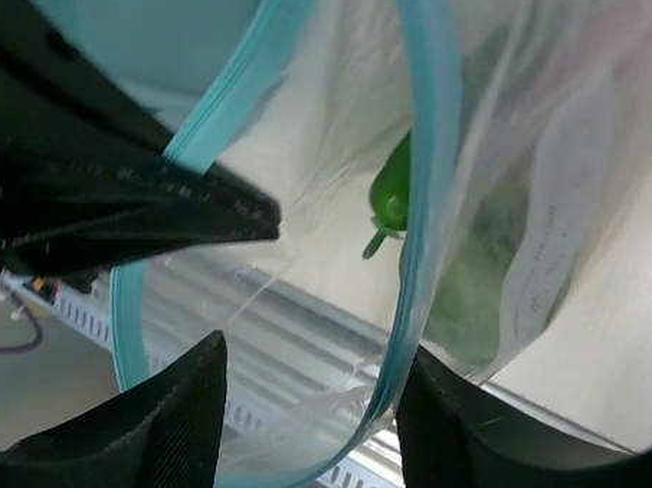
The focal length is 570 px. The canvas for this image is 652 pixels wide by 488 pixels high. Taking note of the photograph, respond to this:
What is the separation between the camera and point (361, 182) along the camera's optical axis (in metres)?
0.405

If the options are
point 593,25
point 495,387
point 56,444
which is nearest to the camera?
point 56,444

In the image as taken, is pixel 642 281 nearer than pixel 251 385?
Yes

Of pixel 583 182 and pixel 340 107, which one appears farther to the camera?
pixel 340 107

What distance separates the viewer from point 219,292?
0.492 m

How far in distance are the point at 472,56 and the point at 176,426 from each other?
1.048ft

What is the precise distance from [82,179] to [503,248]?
0.932 feet

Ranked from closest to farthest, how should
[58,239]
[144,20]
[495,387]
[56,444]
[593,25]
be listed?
[56,444]
[58,239]
[593,25]
[495,387]
[144,20]

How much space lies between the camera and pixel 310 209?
43.1 cm

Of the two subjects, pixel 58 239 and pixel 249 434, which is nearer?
pixel 58 239

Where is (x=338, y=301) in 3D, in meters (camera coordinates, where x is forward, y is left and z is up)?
(0.439, -0.011, -0.043)

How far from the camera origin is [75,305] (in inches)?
22.72

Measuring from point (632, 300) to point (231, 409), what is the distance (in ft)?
1.118

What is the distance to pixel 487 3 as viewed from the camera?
0.342m

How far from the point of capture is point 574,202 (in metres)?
0.345

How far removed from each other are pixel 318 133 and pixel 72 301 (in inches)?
13.18

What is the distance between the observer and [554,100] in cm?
33.7

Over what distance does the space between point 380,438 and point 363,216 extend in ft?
0.582

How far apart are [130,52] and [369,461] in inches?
15.31

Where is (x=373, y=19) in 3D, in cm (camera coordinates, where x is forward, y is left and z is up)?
(37.2, -3.1, 14.4)

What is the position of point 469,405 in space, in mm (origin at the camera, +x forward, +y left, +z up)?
(93, -24, -26)

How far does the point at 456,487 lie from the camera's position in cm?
8.1

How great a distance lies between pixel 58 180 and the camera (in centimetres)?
15.5
